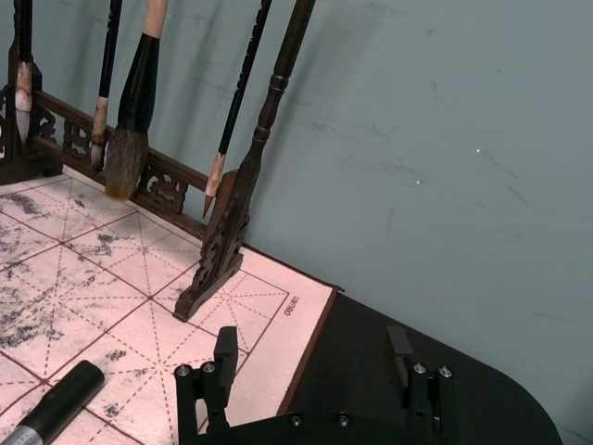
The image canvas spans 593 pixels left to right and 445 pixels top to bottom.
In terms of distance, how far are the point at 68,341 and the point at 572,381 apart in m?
0.502

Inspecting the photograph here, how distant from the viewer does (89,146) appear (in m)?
0.351

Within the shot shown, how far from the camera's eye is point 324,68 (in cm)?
36.4

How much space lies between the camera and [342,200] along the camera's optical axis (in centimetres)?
40.8

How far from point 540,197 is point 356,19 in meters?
0.245

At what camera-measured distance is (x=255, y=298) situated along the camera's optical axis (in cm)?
36.3

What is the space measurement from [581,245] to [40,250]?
0.503 m

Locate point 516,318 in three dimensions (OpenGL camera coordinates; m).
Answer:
(0.244, -0.105, -0.397)

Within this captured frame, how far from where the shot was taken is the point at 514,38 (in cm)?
31.2

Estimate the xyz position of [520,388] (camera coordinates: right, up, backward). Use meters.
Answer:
(0.233, -0.171, -0.373)

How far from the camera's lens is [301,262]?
44.8cm

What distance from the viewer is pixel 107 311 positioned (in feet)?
0.940

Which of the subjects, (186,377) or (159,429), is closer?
(186,377)

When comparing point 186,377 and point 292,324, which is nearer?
point 186,377

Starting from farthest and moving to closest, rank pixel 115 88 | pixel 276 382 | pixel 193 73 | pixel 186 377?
1. pixel 115 88
2. pixel 193 73
3. pixel 276 382
4. pixel 186 377

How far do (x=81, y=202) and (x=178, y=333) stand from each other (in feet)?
0.679

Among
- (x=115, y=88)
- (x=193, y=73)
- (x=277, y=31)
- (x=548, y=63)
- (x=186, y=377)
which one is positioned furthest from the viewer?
(x=115, y=88)

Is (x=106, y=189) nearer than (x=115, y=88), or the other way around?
(x=106, y=189)

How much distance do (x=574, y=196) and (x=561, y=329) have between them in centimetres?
14.9

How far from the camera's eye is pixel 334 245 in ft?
1.404

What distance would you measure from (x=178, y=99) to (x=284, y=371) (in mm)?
317

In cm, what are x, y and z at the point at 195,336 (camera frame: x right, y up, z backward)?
(-8.0, -9.3, -29.7)

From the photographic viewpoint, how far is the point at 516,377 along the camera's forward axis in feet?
1.374
